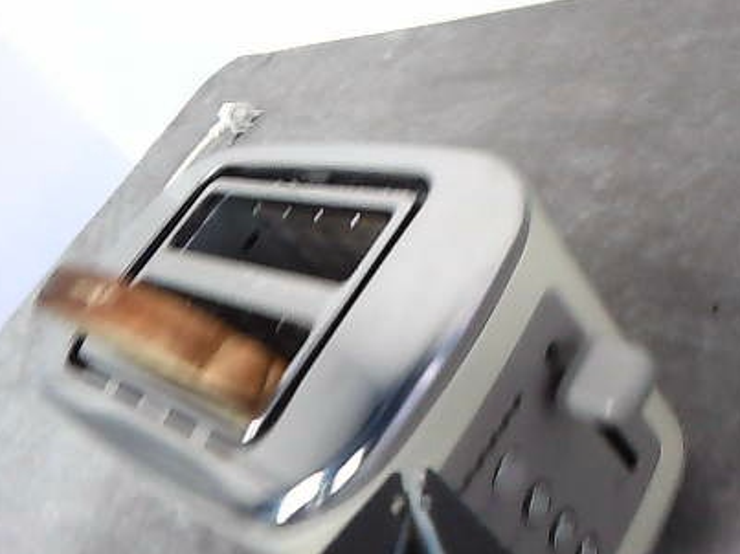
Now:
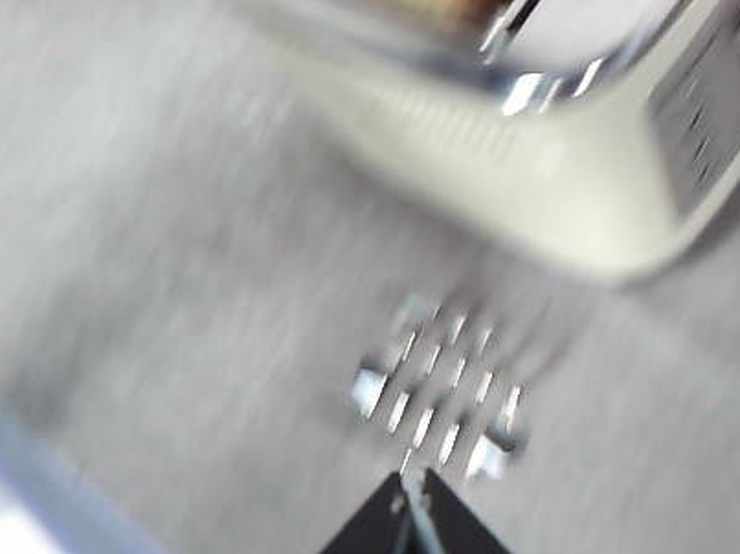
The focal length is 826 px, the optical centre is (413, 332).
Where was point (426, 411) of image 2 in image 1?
out of view
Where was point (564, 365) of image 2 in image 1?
out of view
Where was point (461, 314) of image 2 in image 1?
out of view
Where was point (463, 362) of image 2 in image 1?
out of view
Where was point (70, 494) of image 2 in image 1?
out of view
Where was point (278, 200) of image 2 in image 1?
out of view
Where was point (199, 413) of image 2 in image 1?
out of view
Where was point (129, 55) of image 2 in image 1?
[84, 444]
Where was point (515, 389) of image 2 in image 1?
out of view
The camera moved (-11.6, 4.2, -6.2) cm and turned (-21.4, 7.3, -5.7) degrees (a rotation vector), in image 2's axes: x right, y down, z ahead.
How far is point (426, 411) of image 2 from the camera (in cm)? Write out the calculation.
Match in image 1: out of view, so can't triangulate
Depth by eye: about 46.7 cm
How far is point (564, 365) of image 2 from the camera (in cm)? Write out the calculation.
Match in image 1: out of view, so can't triangulate
Depth by eye: about 44.6 cm
